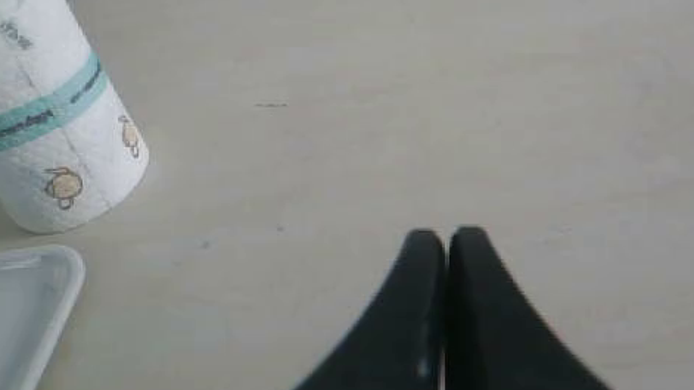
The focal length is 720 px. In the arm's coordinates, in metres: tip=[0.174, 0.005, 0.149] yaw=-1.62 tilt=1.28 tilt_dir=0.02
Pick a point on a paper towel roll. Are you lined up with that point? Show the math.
Paper towel roll: at (65, 153)
Where the gripper would land, going straight down: below the image
Offset right in the image ≈ -0.238 m
Offset up in the image ≈ 0.219 m
Image right, in the arm's axes = (cos(yaw), sin(yaw)) = (cos(-1.62), sin(-1.62)) = (-0.049, -0.999)
Image up, in the arm's axes = (-sin(yaw), cos(yaw)) = (0.999, -0.049)
Move = offset right × image right + offset up × image up = -0.238 × (-0.049, -0.999) + 0.219 × (0.999, -0.049) = (0.230, 0.227) m
New position = tip + move = (0.174, 0.005) + (0.230, 0.227) = (0.404, 0.232) m
Distance to move = √(0.230² + 0.227²) = 0.323 m
Lined up (within 0.02 m)? 0.323 ≥ 0.02, so no
